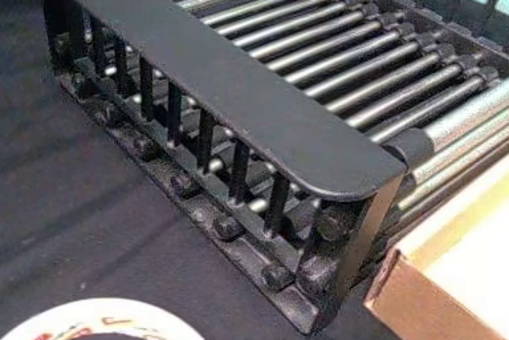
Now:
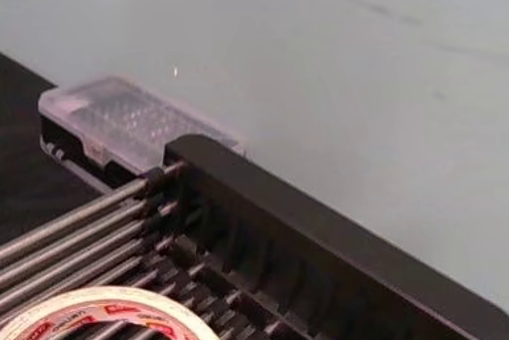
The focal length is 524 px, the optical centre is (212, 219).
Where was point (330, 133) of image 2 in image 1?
out of view
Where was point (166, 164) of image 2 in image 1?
out of view
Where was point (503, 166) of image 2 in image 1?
out of view
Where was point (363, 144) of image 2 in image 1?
out of view
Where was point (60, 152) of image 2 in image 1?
out of view
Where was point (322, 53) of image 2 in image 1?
out of view
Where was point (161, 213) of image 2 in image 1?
out of view
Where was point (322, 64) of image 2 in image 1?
out of view
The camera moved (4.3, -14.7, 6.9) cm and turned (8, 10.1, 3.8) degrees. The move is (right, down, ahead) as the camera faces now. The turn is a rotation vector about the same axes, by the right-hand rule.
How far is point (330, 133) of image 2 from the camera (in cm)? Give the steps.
Same point in image 1: out of view, so can't triangulate
Depth by eye ≈ 36.8 cm
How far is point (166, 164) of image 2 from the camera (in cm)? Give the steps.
Same point in image 1: out of view, so can't triangulate
Depth by eye ≈ 33.0 cm
